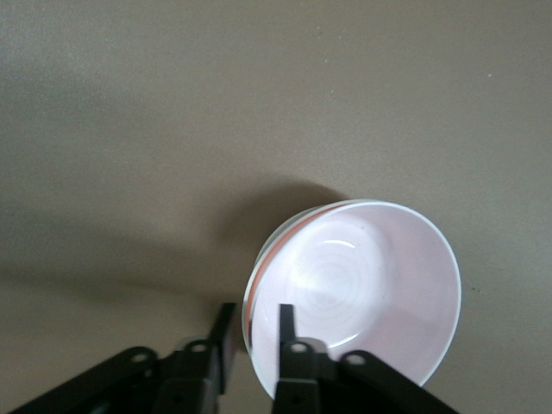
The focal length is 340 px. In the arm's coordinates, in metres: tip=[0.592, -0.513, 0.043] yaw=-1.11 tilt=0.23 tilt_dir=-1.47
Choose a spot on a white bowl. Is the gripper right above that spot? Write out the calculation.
White bowl: at (365, 267)
Going straight down, the gripper lands at: (257, 337)
Gap right in the picture ≈ 0.071 m
Gap up in the picture ≈ 0.019 m
Picture right, in the arm's axes = (cos(yaw), sin(yaw)) = (cos(-1.11), sin(-1.11)) = (0.445, -0.896)
Picture up, in the arm's axes = (-sin(yaw), cos(yaw)) = (0.896, 0.445)
Move = gap right · picture right + gap up · picture up = 0.071 · (0.445, -0.896) + 0.019 · (0.896, 0.445) = (0.049, -0.055) m
New position = tip + move = (0.592, -0.513) + (0.049, -0.055) = (0.641, -0.568) m
Distance to move = √(0.049² + (-0.055)²) = 0.074 m
Lined up (within 0.02 m)? 0.074 ≥ 0.02, so no
